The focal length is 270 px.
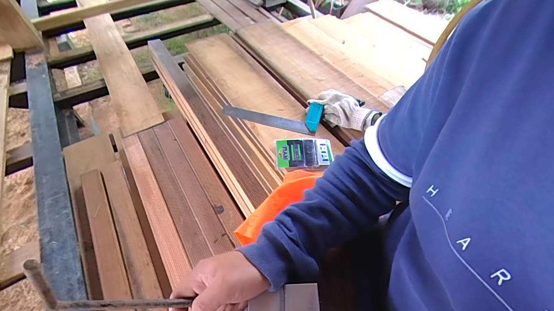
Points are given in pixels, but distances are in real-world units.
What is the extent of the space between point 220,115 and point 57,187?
0.67m

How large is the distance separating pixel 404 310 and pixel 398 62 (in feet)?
3.92

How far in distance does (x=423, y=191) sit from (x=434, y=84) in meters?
0.10

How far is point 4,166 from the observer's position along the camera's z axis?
1.07m

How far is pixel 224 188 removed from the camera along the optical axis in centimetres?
103.5

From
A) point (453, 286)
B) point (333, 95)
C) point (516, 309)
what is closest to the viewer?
point (516, 309)

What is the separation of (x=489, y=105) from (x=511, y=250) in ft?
0.34

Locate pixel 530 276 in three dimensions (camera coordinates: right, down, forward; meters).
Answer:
(0.166, 0.079, 0.174)

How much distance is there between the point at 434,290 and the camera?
0.25m

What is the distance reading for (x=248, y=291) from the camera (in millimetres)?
269

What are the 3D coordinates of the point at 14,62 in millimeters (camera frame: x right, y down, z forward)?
(-1704, -606, 1735)

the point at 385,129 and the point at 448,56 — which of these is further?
the point at 385,129

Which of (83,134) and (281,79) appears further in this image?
(83,134)

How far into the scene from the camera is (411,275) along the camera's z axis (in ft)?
0.91

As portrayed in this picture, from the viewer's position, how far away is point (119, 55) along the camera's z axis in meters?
1.98

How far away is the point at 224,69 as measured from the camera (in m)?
1.03

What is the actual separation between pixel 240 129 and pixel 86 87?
1382 millimetres

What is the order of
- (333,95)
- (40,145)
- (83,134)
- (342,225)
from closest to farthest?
(342,225) → (333,95) → (40,145) → (83,134)

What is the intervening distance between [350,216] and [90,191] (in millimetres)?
1080

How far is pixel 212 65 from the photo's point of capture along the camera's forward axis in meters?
1.05

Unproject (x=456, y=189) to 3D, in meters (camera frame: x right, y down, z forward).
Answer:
(0.147, 0.028, 0.220)

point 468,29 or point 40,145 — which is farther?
point 40,145

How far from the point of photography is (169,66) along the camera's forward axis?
1495 mm
